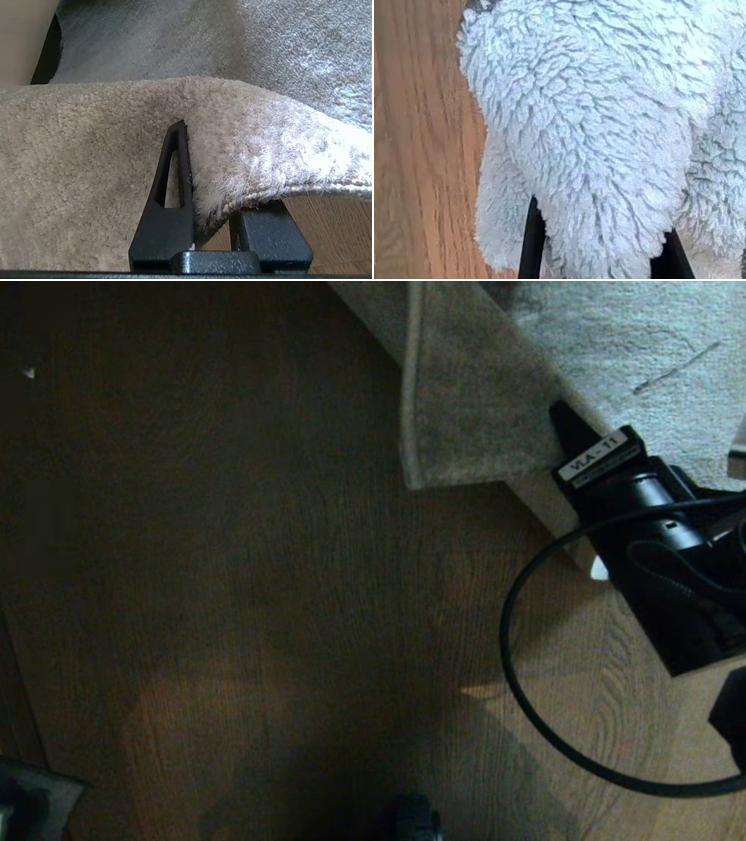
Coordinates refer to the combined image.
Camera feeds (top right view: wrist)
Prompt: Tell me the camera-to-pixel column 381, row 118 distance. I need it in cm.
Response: The depth is 46.0 centimetres.

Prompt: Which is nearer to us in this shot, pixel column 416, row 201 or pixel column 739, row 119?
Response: It looks like pixel column 739, row 119 is nearer.

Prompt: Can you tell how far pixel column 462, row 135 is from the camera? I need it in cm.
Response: 46.8 centimetres or so.

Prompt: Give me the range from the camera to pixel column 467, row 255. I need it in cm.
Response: The depth is 50.1 centimetres.

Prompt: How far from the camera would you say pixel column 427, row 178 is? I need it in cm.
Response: About 47.8 centimetres.

